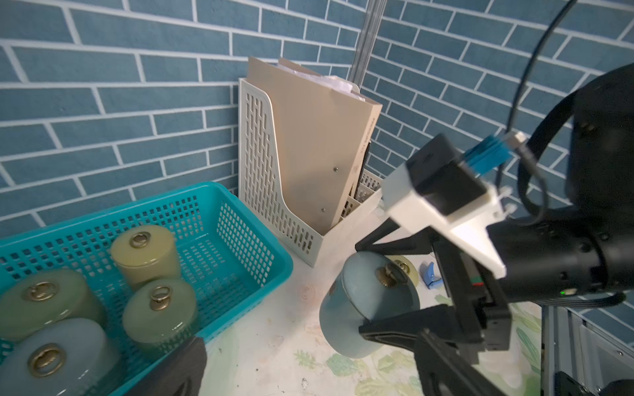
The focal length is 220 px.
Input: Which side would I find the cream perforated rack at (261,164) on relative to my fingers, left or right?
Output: left
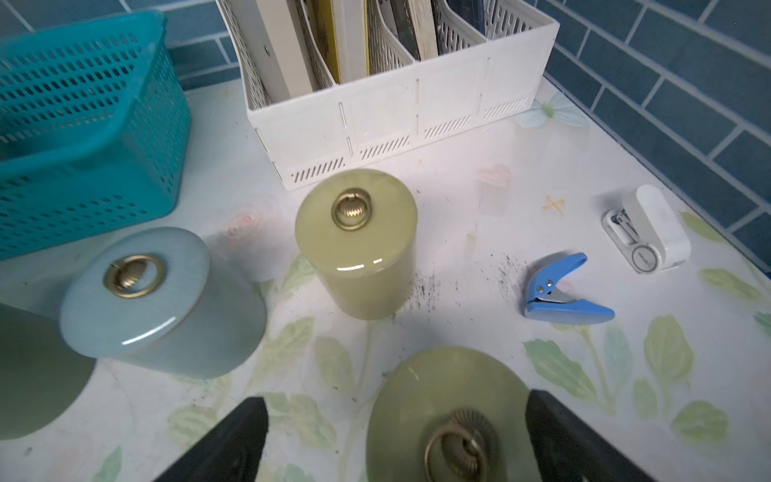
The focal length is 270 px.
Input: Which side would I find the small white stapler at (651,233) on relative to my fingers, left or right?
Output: right
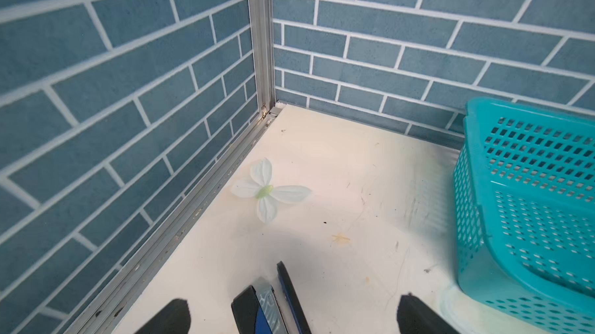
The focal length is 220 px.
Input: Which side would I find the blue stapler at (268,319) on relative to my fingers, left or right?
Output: left
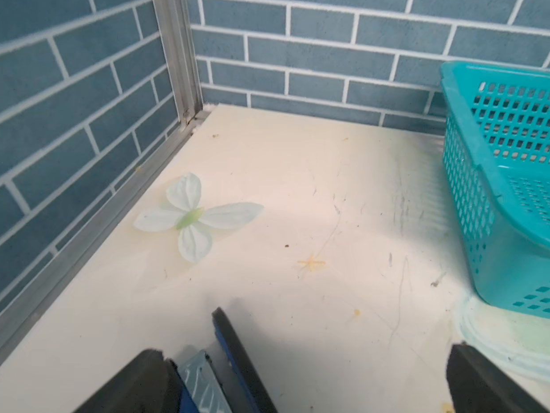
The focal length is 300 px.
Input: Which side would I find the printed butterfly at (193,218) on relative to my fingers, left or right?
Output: left
